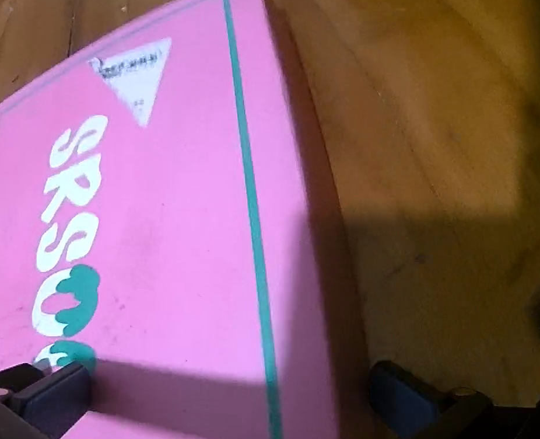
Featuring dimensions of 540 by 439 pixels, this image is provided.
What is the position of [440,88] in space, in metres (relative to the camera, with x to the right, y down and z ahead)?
(0.081, -0.063, 0.189)

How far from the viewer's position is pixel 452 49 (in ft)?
0.643

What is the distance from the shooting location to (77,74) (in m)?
0.206

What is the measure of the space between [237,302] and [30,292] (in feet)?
0.302

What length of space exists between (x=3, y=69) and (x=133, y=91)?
13.80 inches

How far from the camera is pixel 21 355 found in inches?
5.49

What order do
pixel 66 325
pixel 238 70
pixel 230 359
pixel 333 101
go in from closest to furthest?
pixel 230 359 < pixel 66 325 < pixel 238 70 < pixel 333 101

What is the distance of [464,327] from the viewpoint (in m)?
0.142

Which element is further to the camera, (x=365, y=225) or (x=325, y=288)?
(x=365, y=225)

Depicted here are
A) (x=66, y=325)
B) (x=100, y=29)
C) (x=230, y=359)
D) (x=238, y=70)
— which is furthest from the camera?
(x=100, y=29)

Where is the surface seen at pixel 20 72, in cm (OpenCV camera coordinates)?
(-25.2, -16.0, 37.7)

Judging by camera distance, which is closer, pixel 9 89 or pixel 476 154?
pixel 476 154

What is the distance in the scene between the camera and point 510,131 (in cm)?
16.7

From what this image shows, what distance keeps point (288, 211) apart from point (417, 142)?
8.7 centimetres

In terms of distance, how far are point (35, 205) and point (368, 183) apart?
145 mm

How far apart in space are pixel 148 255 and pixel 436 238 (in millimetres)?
107

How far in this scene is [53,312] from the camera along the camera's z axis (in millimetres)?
142

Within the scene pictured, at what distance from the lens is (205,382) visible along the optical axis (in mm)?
111

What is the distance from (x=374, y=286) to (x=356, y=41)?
13.5 centimetres

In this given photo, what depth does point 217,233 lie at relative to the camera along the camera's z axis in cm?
13.0

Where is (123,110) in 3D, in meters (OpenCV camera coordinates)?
(-0.061, -0.048, 0.174)

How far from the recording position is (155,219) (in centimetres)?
14.2

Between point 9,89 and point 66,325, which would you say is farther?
point 9,89
